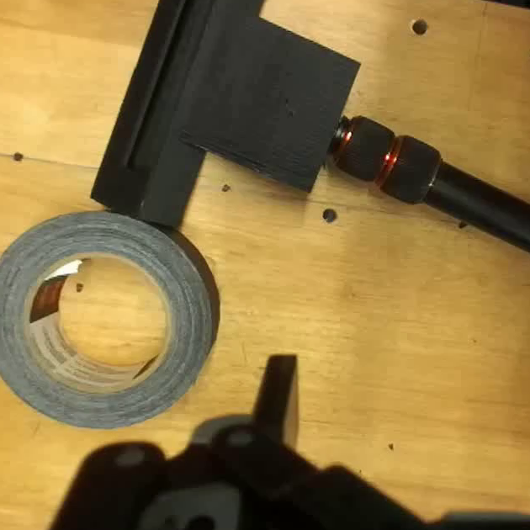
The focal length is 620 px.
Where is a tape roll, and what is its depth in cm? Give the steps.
Pixel: (94, 394)
Opposite edges: (67, 422), (128, 218)
Size in the image = sqrt((128 - 67)**2 + (422 - 218)**2) = 213 px
Real size ~ 12.5 cm
Distance = focal length * real size / size in the image = 620 * 12.5 / 213 = 36.4 cm
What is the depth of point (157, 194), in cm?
35.3
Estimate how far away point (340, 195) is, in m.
0.404
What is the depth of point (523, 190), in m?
0.416
